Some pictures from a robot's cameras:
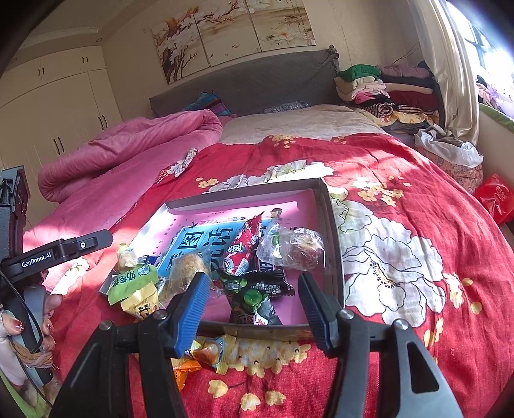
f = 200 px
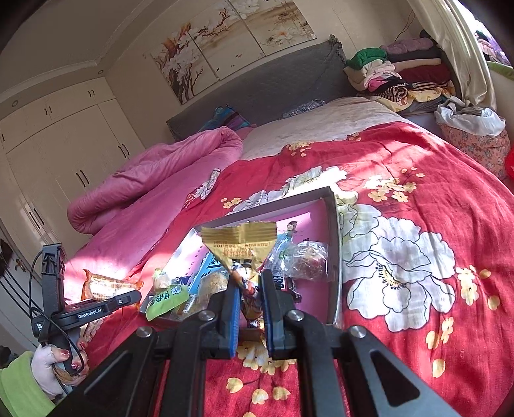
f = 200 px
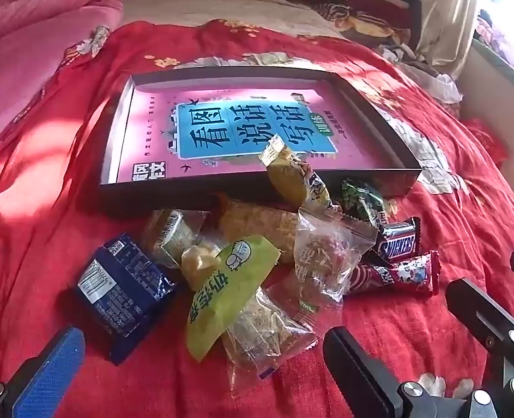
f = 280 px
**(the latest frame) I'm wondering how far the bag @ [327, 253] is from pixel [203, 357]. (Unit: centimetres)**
~10.0 cm

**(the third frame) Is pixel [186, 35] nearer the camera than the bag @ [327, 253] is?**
no

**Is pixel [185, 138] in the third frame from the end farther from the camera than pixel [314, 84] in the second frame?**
no

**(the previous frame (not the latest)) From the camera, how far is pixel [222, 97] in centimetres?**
~193.4 cm

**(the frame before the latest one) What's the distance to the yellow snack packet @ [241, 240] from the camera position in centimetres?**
~10.6 cm

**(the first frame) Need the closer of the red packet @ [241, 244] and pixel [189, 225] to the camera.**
the red packet @ [241, 244]

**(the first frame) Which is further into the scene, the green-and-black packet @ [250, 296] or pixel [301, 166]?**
pixel [301, 166]

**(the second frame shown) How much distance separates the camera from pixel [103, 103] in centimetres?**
~204.7 cm

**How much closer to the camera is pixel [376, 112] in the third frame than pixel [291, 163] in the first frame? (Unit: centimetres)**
12.1 cm

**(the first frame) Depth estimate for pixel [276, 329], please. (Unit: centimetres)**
~13.0 cm

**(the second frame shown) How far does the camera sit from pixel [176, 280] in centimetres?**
~29.6 cm

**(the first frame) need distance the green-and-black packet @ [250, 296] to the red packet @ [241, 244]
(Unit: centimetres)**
~9.5 cm

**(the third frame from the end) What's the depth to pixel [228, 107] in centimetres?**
~176.4 cm

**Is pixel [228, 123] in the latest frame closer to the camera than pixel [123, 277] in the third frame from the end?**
no

